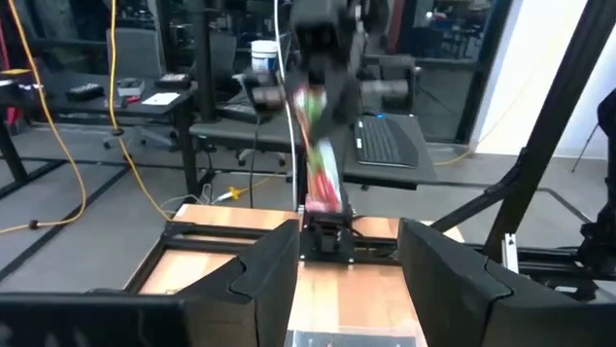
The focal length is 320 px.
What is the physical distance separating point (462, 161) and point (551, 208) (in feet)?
2.73

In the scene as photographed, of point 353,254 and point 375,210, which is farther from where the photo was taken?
point 375,210

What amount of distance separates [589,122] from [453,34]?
1558 millimetres

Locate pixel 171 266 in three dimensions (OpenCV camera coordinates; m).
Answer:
(-0.284, 0.195, 0.653)

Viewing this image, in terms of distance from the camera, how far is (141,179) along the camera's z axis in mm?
2388

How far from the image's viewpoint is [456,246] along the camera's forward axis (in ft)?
0.26

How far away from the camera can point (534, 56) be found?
280.0cm

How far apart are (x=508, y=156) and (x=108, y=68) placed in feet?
13.17

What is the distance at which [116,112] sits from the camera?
1600 mm

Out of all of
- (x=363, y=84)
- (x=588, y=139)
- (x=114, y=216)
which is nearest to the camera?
(x=363, y=84)

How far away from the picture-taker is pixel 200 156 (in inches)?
107.73

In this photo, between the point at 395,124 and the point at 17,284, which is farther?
the point at 17,284

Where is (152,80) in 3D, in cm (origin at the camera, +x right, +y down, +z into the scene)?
(-102.4, -61.2, 207.0)

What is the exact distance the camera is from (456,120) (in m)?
3.35

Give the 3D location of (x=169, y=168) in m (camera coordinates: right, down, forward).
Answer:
(-1.130, -0.039, 2.574)

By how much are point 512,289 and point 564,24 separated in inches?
142.07

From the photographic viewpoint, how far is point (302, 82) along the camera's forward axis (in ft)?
1.09

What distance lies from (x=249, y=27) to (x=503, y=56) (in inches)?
91.36

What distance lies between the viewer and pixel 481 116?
3126mm

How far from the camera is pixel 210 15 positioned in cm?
86.7

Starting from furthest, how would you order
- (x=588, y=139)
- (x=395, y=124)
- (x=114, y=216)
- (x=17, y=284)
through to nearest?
(x=588, y=139), (x=114, y=216), (x=17, y=284), (x=395, y=124)

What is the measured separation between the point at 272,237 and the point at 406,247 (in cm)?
4.0

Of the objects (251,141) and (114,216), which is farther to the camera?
(114,216)
